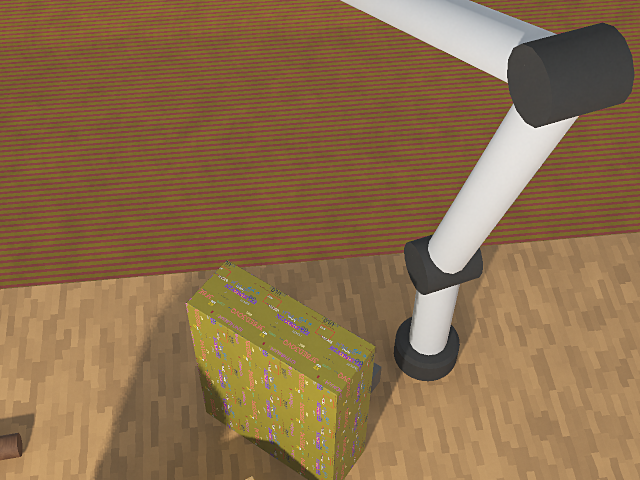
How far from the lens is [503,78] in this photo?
62.4cm

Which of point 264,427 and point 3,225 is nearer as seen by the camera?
point 264,427

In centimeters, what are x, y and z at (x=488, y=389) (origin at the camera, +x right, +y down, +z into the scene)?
(18.6, 16.5, 100.5)

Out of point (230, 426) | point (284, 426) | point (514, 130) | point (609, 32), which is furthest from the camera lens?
point (230, 426)

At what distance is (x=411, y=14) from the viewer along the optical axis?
2.339ft

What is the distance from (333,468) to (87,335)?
1.131 ft

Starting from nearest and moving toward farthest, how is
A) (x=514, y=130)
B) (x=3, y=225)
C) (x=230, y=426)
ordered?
(x=514, y=130), (x=230, y=426), (x=3, y=225)

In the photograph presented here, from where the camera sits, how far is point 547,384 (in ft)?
3.312

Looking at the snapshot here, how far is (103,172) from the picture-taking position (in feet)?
7.713

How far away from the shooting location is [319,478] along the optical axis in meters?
0.915

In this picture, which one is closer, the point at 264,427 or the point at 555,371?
the point at 264,427

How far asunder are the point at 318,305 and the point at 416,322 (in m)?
0.154

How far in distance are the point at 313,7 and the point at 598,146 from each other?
958 millimetres

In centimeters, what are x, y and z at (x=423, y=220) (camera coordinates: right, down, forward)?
(25.7, -4.8, 226.1)

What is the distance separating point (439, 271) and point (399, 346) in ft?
0.541

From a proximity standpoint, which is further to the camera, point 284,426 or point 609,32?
point 284,426

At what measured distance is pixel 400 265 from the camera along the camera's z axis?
1109 millimetres

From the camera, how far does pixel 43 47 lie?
8.703 feet

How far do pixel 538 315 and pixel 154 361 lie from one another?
447 mm

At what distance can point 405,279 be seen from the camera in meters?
1.097

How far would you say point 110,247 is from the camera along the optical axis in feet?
7.217

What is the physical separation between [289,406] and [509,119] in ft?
1.152

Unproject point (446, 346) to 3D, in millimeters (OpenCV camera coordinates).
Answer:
(139, 117, 998)
